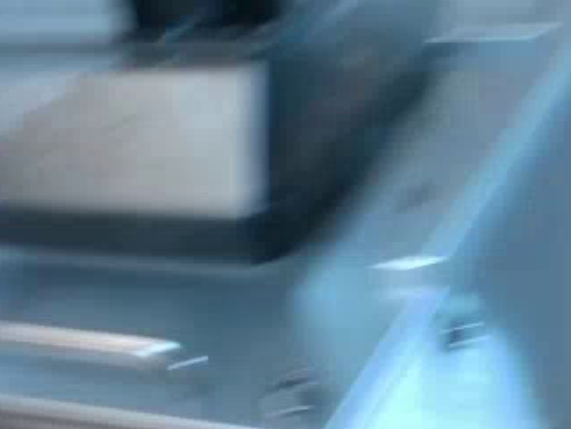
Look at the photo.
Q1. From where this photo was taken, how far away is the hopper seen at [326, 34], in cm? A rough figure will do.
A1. 27

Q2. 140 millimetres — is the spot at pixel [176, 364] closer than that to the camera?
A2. no

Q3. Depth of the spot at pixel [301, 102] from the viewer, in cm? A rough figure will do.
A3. 27

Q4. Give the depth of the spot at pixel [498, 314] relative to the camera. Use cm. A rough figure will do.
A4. 31

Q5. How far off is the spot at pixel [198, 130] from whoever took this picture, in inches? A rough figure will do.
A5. 10

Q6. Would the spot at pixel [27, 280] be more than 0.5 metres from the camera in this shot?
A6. no

